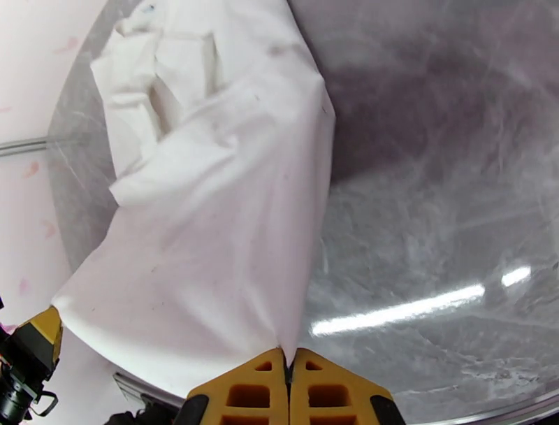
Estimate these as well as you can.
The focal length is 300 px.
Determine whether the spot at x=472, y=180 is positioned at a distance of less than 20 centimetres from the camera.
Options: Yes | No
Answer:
Yes
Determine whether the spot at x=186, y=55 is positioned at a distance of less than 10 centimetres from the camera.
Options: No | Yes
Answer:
No
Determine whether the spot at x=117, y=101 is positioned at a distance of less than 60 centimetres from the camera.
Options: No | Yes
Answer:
Yes
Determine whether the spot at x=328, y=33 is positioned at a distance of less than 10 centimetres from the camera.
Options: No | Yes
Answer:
No
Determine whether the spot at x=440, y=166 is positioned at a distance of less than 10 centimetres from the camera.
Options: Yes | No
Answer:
No
